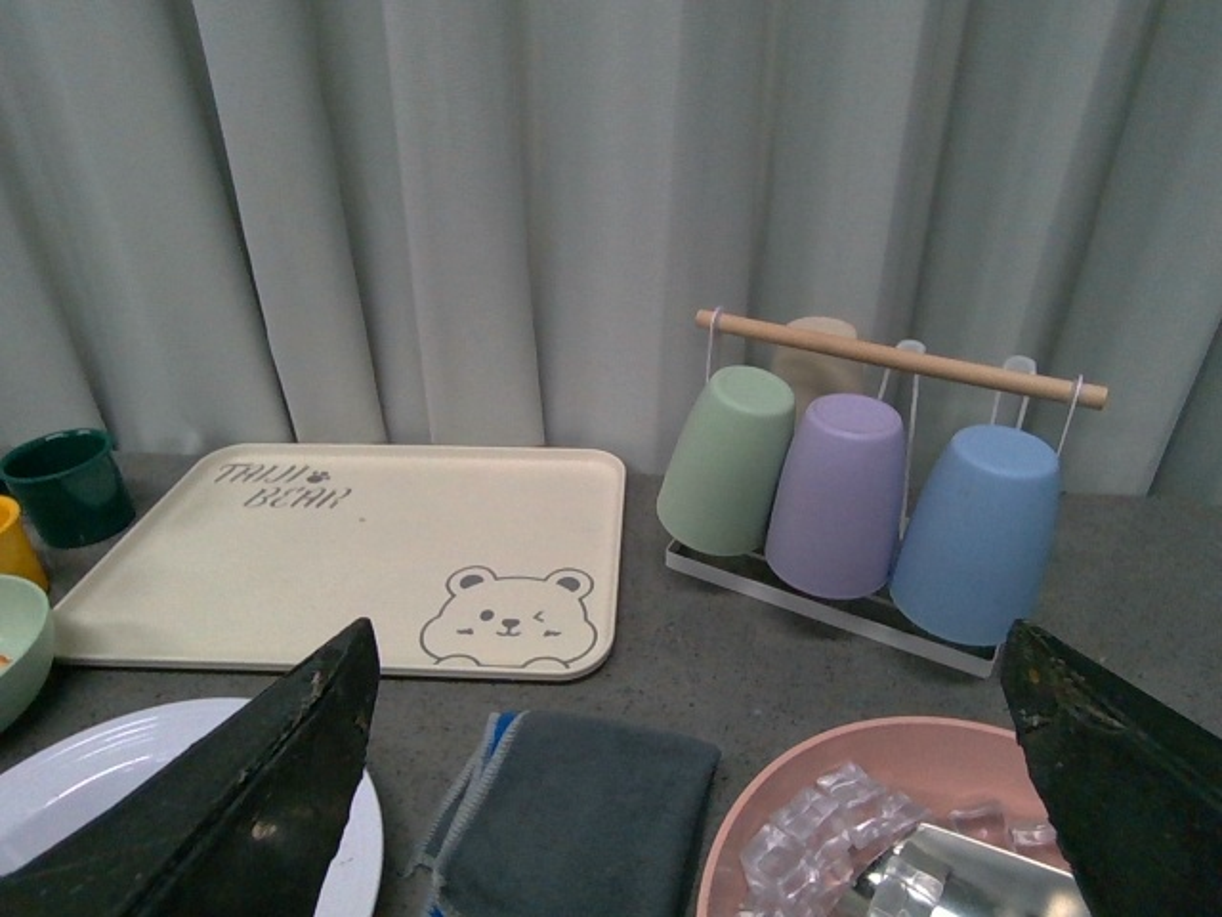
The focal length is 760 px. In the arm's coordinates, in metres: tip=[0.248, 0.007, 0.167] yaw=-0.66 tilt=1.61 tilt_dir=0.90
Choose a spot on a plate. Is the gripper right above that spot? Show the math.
Plate: pixel (96, 765)
Spot straight below the gripper: below the picture
Error right in the picture ≈ -0.292 m
Error up in the picture ≈ 0.207 m
Picture right, in the arm's axes = (cos(yaw), sin(yaw)) = (cos(-0.66), sin(-0.66)) = (0.790, -0.613)
Picture up, in the arm's axes = (-sin(yaw), cos(yaw)) = (0.613, 0.790)
Move = error right · picture right + error up · picture up = -0.292 · (0.790, -0.613) + 0.207 · (0.613, 0.790) = (-0.104, 0.343) m
New position = tip + move = (0.248, 0.007) + (-0.104, 0.343) = (0.144, 0.350) m
Distance to move = √((-0.104)² + 0.343²) = 0.358 m
Lined up (within 0.02 m)? 0.358 ≥ 0.02, so no
